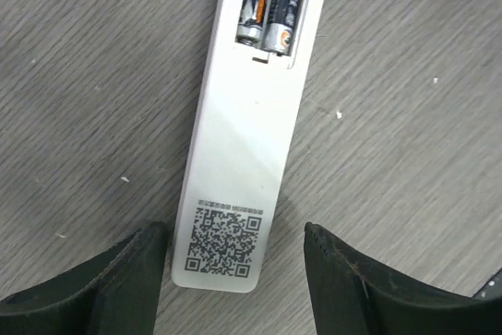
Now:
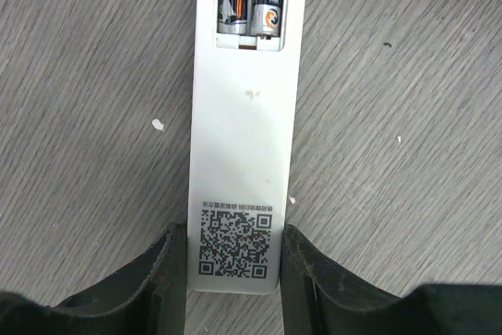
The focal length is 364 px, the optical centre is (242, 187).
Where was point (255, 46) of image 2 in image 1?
moved
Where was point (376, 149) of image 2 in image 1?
[415, 86]
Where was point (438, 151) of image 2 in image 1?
[460, 100]
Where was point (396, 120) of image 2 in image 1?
[435, 64]
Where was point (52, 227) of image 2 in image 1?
[93, 89]
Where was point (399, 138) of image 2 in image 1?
[434, 81]
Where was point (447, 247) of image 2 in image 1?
[449, 188]
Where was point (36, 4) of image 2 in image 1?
out of view
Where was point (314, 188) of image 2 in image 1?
[358, 109]
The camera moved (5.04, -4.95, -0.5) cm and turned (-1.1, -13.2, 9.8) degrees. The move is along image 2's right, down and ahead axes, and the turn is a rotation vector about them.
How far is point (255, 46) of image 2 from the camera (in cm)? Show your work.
Same point in image 1: it moved, so can't triangulate
Depth ~ 12.0 cm
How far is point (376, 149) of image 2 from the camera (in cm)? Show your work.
Same point in image 1: (415, 86)
Lens distortion: small
Without the rotation = (415, 86) rotated by (1.1, 13.2, -9.8) degrees = (509, 22)
Disparity in x = 509 - 376 = 133 px
Pixels from centre = 509 - 242 = 267 px
Depth = (focal length * move right - pixels from centre * move ahead) / disparity = (364 * 5.04 - 267 * (-0.5)) / 133 = (1834.56 - (-133.5)) / 133 = 1968.06 / 133 = 14.8 cm
